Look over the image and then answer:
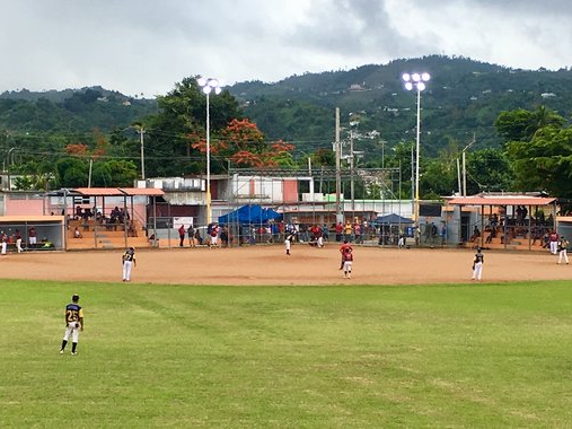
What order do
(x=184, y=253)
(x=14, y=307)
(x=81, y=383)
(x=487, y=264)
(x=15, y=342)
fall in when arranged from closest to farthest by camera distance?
1. (x=81, y=383)
2. (x=15, y=342)
3. (x=14, y=307)
4. (x=487, y=264)
5. (x=184, y=253)

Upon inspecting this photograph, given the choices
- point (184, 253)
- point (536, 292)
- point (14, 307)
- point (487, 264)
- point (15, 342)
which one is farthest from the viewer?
point (184, 253)

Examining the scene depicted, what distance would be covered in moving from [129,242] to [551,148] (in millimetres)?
32622

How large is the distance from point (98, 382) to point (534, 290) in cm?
2323

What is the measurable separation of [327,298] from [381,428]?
61.3ft

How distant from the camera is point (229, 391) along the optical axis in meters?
16.5

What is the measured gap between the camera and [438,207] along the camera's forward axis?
69888mm

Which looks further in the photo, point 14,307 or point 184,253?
point 184,253

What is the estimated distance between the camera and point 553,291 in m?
35.3

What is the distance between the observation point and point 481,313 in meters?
28.6

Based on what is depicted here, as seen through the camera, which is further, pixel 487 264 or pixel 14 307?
pixel 487 264

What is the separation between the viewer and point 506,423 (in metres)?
14.5

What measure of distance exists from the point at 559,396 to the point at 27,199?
61.1m

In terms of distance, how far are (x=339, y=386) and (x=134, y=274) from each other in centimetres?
2623

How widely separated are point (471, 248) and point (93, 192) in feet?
89.9

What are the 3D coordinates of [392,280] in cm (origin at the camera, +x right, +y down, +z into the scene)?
(488, 304, 4004)

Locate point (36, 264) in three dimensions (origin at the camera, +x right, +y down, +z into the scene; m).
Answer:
(-13.74, 2.77, 47.37)

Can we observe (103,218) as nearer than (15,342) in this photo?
No

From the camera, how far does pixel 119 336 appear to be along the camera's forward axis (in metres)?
22.9

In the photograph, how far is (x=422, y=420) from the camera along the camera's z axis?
14558 mm

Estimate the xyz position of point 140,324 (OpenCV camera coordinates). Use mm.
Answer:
(-4281, 3236, 25370)

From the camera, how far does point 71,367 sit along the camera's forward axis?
18.6m

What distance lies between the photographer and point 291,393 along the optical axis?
16463 mm
